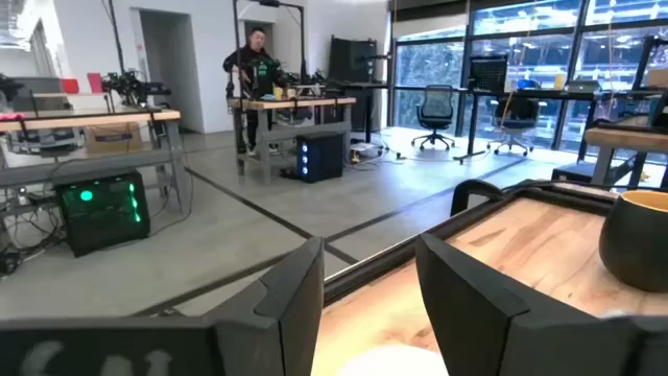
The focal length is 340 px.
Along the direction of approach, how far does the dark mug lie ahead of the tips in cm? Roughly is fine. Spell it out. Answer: twenty-six centimetres
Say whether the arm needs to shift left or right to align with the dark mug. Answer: right
